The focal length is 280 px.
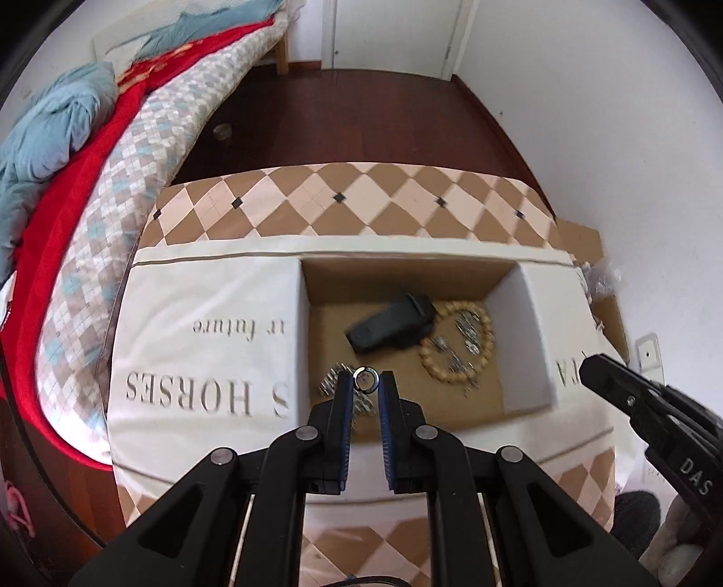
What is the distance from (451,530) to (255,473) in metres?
0.057

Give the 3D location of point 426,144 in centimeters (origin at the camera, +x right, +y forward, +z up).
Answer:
(28.2, 107.3, 73.1)

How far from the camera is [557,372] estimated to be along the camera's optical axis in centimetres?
23.9

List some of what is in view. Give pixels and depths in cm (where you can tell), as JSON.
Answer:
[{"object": "box", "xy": [520, 343], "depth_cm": 20.2}, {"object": "worktop", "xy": [204, 361], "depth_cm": 21.4}, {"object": "bead bracelet", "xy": [459, 343]}, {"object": "black band", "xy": [393, 325]}, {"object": "silver chain", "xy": [337, 382]}, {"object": "dark ring", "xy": [366, 378]}]

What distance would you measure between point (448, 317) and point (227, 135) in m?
1.293

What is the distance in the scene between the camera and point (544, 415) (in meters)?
0.220

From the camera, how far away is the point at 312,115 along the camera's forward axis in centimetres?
110.1

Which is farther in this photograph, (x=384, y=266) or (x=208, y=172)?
(x=208, y=172)

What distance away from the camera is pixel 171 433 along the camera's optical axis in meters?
0.184

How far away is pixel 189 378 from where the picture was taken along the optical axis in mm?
207

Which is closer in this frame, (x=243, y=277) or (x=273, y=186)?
(x=243, y=277)

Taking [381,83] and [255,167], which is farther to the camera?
[381,83]

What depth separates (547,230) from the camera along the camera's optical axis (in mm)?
317

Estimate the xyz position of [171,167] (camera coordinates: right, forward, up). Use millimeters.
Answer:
(-348, 365, 252)

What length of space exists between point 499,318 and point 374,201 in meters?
0.184

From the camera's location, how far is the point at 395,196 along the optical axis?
0.305 meters

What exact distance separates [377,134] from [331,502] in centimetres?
128.4

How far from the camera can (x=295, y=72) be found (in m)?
1.361
